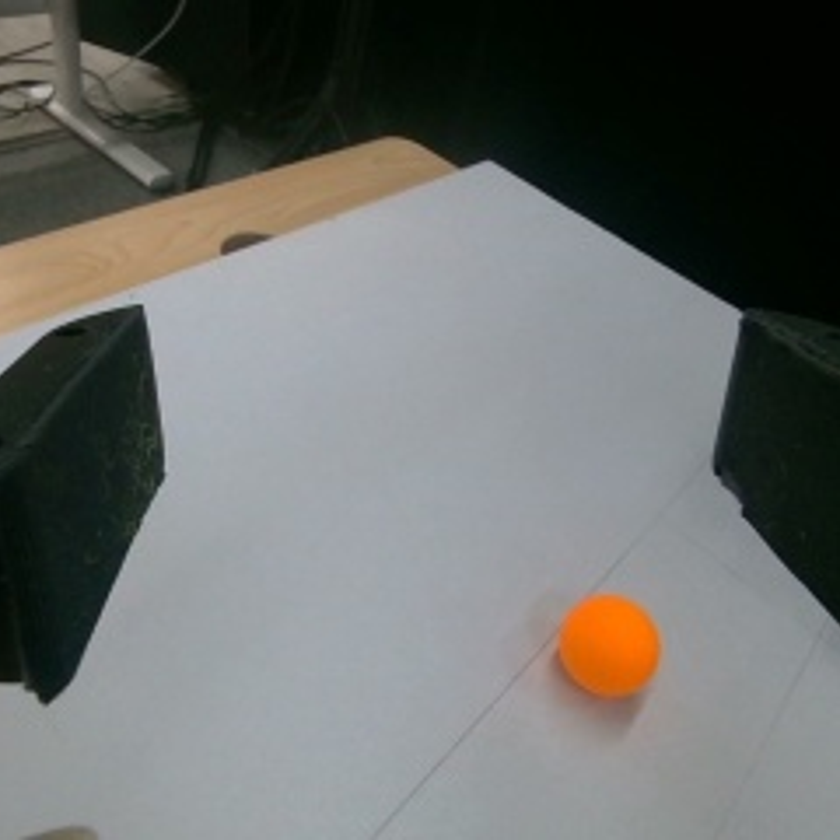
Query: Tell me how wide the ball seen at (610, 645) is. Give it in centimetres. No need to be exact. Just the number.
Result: 4
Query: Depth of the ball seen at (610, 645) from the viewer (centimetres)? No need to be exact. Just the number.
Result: 30
